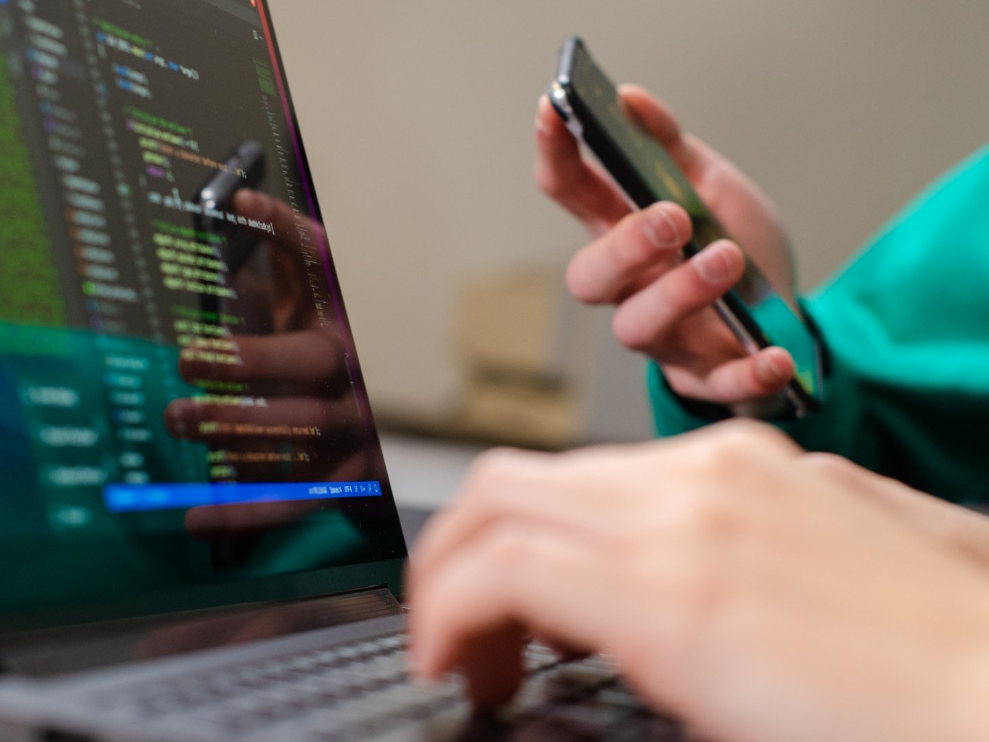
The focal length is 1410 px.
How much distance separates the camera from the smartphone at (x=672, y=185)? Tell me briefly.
The camera sees the smartphone at (x=672, y=185) at a depth of 0.471 m.
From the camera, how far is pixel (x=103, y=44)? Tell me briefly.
Pixel (x=103, y=44) sits 0.293 m from the camera.
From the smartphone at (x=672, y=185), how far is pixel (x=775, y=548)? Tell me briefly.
The smartphone at (x=672, y=185) and pixel (x=775, y=548) are 0.270 m apart.
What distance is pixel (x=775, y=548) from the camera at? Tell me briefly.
The distance from the camera to pixel (x=775, y=548) is 0.220 m.
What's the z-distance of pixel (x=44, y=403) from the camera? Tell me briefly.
Relative to the camera, pixel (x=44, y=403) sits at a depth of 0.253 m.
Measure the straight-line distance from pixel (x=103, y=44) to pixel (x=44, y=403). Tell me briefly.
distance from pixel (x=103, y=44) to pixel (x=44, y=403) is roughly 0.084 m
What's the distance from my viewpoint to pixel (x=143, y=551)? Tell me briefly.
Pixel (x=143, y=551) appears at a camera distance of 0.265 m.
